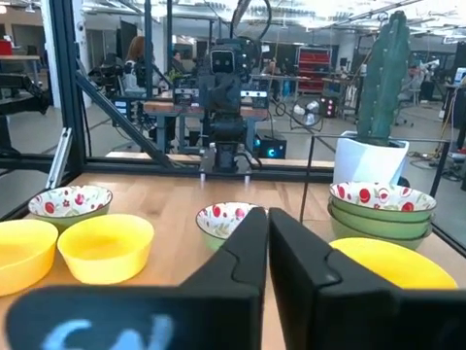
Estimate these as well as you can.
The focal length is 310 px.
Please report the left/right offset of the flowered bowl @ (220, 217) from the gripper. [cm] Count left as positive.
Answer:
+3.5
How far away does the flowered bowl @ (220, 217) sit from the point where this was shot, in cm?
Answer:
50.5
i need the depth for the bright yellow bowl @ (413, 272)
[cm]
Answer:
32.0
Is the bright yellow bowl @ (413, 272) rightward of where the gripper currently is? True or false?
Answer:
true
